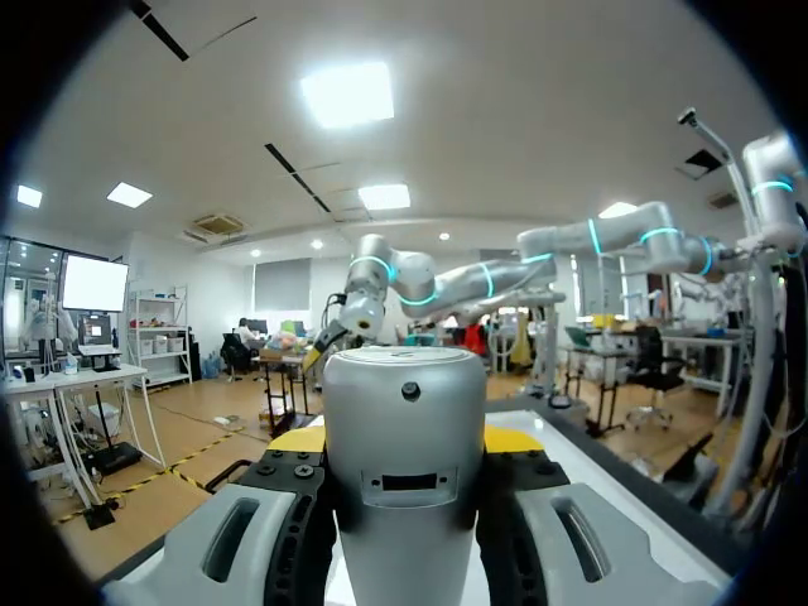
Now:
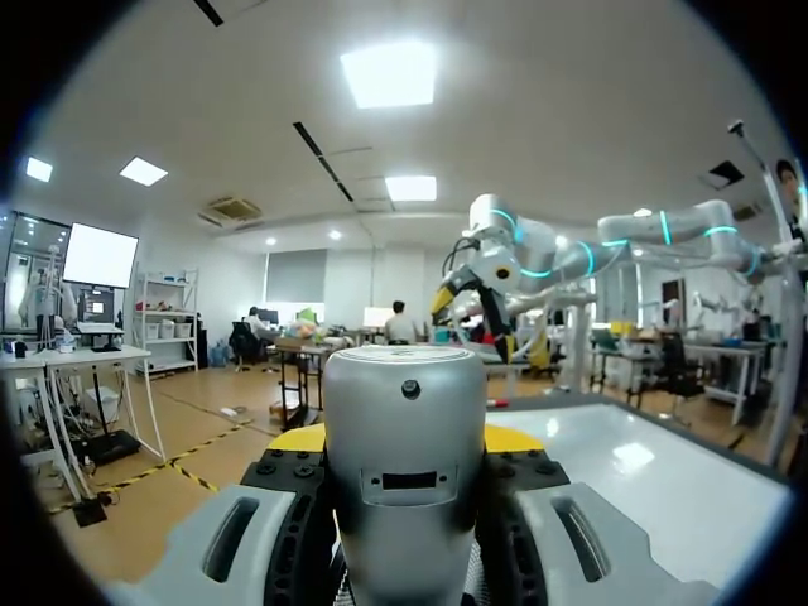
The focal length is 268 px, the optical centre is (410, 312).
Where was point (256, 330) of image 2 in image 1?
[246, 340]
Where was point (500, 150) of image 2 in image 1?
[466, 156]
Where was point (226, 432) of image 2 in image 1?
[220, 439]
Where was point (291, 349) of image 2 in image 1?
[273, 359]
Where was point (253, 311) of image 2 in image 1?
[242, 322]
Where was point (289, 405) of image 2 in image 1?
[276, 412]
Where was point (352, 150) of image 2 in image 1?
[323, 166]
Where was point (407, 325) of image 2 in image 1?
[389, 329]
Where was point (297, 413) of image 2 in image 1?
[283, 419]
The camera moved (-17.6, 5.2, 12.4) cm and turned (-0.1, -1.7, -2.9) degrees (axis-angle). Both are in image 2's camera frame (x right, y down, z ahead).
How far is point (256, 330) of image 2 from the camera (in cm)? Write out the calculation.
Same point in image 1: (246, 340)
Lens distortion: too large to triangulate
Estimated depth ≈ 465.8 cm
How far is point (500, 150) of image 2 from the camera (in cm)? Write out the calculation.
Same point in image 1: (466, 156)
Lens distortion: too large to triangulate
Estimated depth ≈ 221.3 cm
